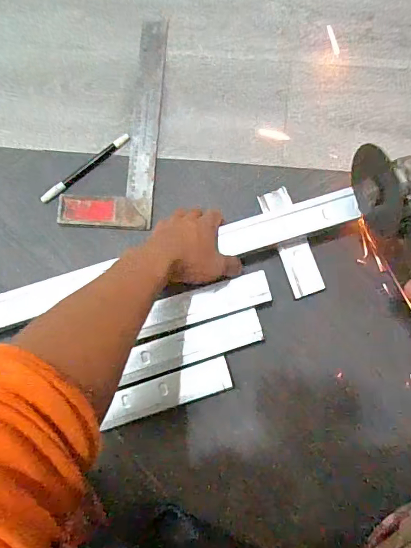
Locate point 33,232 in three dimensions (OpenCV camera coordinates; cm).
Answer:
(-23.4, -5.6, 57.3)

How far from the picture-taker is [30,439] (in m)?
0.197

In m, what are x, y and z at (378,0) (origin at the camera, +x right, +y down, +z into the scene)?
(0.243, -0.383, 0.588)

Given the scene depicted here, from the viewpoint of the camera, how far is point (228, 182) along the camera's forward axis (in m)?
0.566

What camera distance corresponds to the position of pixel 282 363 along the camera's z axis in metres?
0.539

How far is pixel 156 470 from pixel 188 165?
0.393 m

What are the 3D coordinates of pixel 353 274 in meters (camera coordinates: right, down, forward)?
(0.187, 0.000, 0.528)

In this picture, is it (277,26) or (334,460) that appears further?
(277,26)

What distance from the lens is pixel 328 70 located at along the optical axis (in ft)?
1.908

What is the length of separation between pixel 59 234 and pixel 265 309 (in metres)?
0.293

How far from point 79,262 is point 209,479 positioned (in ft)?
1.058

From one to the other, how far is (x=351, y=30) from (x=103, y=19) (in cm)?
35.6

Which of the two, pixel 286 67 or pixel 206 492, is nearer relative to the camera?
pixel 206 492

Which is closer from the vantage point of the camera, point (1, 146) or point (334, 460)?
point (334, 460)

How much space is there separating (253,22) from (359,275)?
15.20 inches

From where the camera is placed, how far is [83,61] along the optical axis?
1.990 ft

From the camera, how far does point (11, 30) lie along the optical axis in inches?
24.57

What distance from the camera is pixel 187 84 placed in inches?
23.09

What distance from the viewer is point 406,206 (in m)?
0.427

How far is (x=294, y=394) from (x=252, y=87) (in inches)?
16.48

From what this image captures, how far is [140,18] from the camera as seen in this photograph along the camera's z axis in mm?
607
